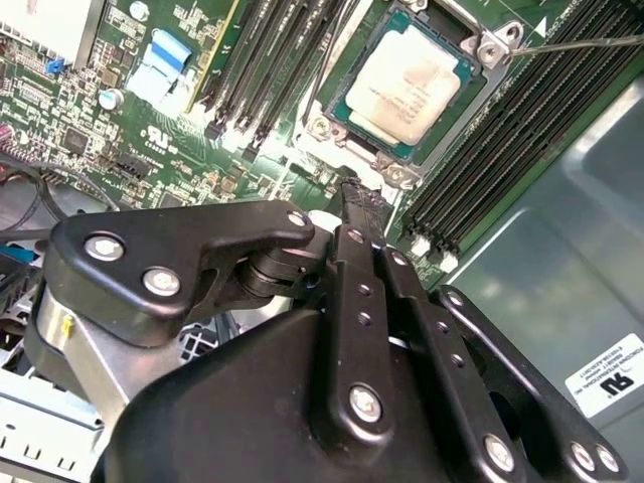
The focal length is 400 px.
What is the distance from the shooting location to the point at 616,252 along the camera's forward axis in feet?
0.511

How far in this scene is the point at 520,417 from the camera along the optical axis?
0.312ft

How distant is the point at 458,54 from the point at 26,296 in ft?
0.876

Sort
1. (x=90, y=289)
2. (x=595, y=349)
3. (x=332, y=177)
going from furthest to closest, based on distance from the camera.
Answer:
(x=332, y=177) → (x=595, y=349) → (x=90, y=289)

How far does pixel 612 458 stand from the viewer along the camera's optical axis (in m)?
0.084

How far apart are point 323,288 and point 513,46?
15.5 cm

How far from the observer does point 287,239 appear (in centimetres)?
10.7

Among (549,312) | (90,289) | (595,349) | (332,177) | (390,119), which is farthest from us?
(332,177)

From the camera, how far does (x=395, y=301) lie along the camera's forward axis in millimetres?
107

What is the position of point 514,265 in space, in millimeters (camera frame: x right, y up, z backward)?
(99, -13, -202)

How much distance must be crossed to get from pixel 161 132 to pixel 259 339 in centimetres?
17.0

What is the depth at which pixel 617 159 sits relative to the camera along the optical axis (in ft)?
0.590

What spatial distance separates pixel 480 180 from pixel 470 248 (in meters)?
0.044

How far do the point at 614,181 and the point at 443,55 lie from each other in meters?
0.094

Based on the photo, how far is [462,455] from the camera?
0.064 m

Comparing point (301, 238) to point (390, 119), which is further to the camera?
point (390, 119)

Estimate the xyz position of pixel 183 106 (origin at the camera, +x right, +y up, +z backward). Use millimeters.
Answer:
(-69, 68, -202)

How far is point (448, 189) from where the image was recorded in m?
0.217

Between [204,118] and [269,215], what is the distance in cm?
10.0

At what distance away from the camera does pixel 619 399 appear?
130 mm

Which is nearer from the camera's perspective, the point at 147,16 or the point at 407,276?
the point at 407,276

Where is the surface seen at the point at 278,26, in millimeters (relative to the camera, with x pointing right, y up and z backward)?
(-19, 96, -179)

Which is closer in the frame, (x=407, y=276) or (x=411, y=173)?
(x=407, y=276)
